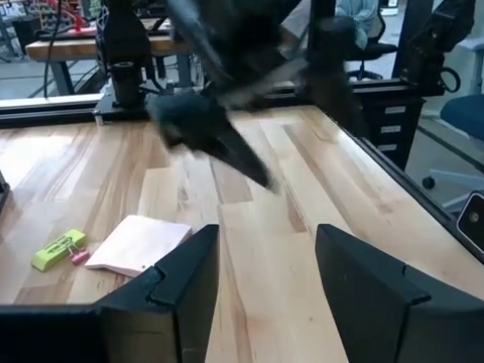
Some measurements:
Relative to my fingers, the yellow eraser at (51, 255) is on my left.
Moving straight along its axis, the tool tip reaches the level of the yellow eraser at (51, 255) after 166mm.
